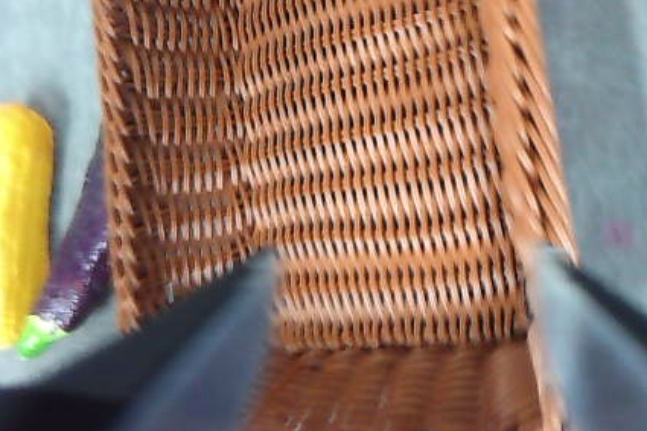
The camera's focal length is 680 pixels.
Question: Sideways distance, fingertips to the empty basket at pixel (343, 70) (mm)? Digits only. Count right as positive.
Answer: -33

Question: Which side of the fingers is the corn on, and how far over (mm)? Digits only. Use signs: + is right.
Answer: -223

Question: Please estimate how far the empty basket lies ahead of the gripper tips along its pointing axis. I need it in mm. Digits only.
Answer: 187

Question: find the forward offset of the corn from the fingertips along the gripper's axis
I need it in mm. Digits only.
Answer: 221

